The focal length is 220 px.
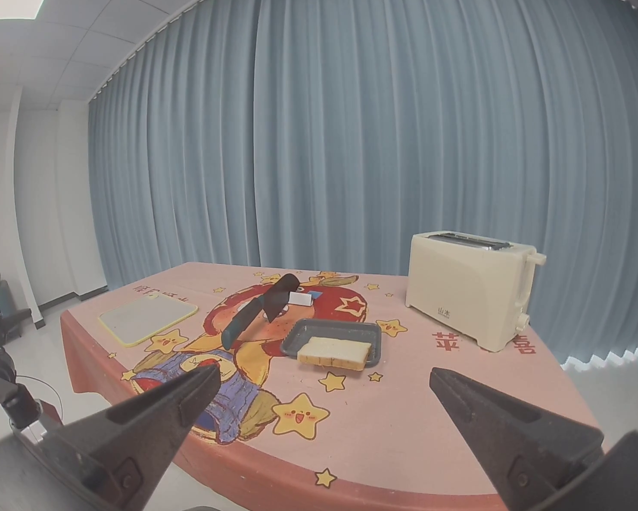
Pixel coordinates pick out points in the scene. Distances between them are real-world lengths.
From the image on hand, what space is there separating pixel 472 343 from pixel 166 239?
218.6 centimetres

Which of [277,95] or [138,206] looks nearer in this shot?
[277,95]

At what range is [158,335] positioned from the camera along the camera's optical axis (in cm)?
38.1

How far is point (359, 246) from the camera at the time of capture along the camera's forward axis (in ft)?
3.845

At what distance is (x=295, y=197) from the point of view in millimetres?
1240

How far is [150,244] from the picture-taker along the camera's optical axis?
188.4cm

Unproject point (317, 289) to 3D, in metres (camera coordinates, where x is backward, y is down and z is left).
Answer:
(-0.589, 0.091, 0.005)

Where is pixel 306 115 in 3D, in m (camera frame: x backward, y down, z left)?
(-1.134, -0.784, 0.076)

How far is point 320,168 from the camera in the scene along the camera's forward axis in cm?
114.5

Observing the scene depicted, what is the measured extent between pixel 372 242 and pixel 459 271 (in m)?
0.824

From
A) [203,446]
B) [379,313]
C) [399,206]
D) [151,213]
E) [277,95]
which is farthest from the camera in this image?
[151,213]

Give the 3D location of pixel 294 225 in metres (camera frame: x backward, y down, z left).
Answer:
(-1.274, -0.170, 0.141)

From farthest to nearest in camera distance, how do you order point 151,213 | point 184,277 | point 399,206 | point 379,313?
point 151,213, point 399,206, point 184,277, point 379,313

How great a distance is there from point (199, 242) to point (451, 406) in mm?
1836

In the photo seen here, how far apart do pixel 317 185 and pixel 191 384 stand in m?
1.186

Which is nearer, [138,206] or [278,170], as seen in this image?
[278,170]

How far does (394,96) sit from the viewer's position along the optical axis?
3.009 feet

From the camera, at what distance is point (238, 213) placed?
1381 millimetres

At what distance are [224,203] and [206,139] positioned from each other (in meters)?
0.494

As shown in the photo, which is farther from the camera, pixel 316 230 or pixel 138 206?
pixel 138 206

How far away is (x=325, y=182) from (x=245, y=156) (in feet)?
1.743

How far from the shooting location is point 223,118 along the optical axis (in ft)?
4.122

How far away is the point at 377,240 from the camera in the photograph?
3.728 feet
